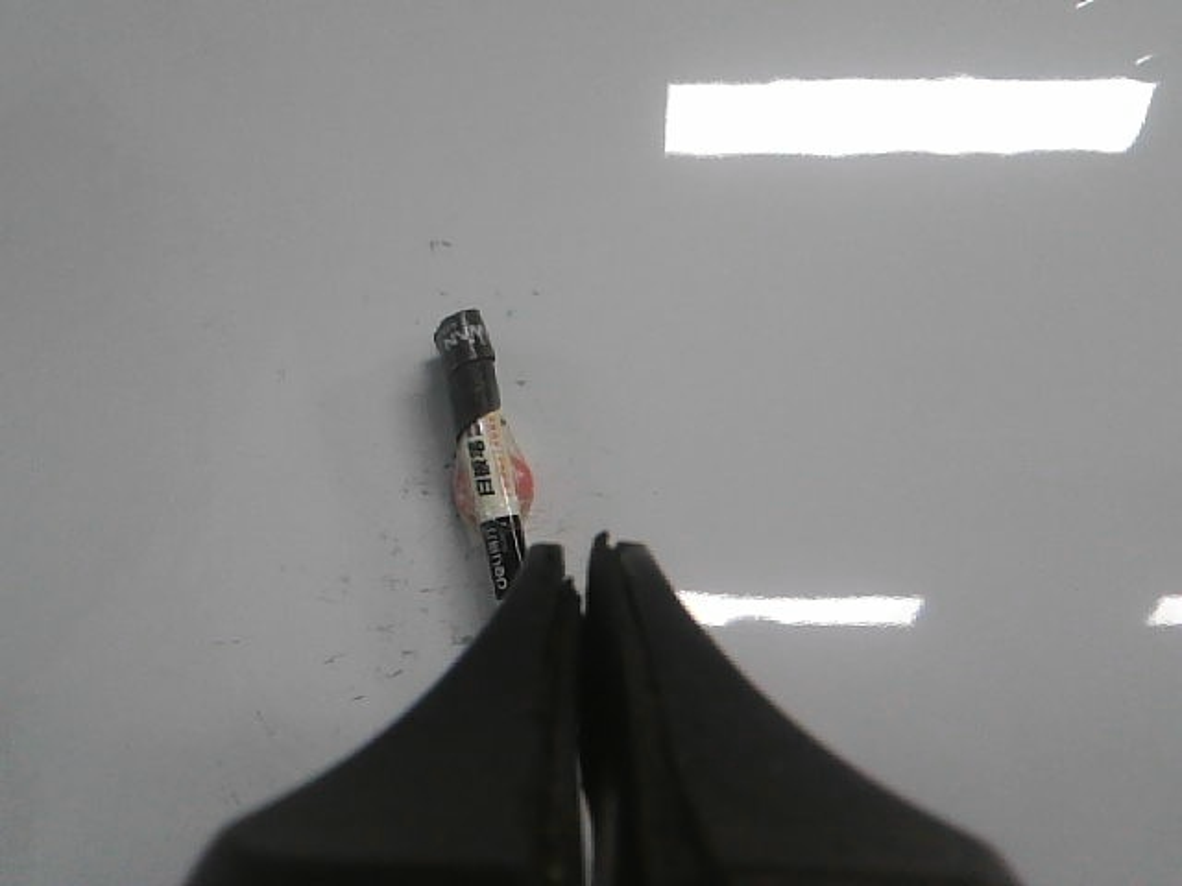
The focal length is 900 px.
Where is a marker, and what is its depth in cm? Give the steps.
Position in the image: (490, 480)
Endpoints: (454, 463), (516, 444)
Size in pixels = sqrt((516 - 454)**2 + (463 - 444)**2) = 65 px
True size ~ 2.4 cm
Distance = focal length * true size / size in pixels = 900 * 2.4 / 65 = 33.2 cm
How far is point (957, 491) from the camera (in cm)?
35.7
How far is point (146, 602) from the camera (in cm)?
33.3
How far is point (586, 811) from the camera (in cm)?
11.0
